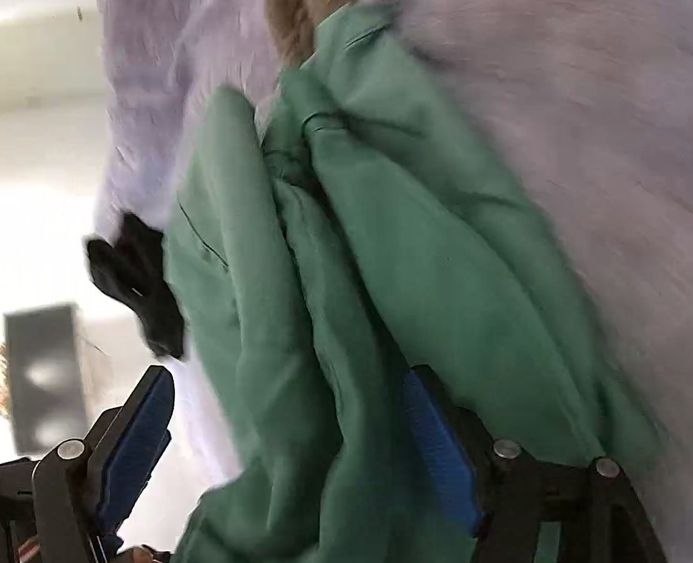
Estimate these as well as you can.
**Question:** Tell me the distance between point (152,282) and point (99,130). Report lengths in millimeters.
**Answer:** I get 1875 millimeters.

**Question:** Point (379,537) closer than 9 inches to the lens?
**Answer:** Yes

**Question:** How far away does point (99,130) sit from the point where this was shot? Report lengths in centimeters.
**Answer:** It's roughly 182.7 centimeters from the lens.

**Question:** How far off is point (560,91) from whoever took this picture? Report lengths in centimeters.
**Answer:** Estimated at 9.3 centimeters.

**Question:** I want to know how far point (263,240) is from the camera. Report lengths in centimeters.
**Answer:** Its depth is about 12.4 centimeters.

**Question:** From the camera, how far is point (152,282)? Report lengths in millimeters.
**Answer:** Somewhere near 631 millimeters.

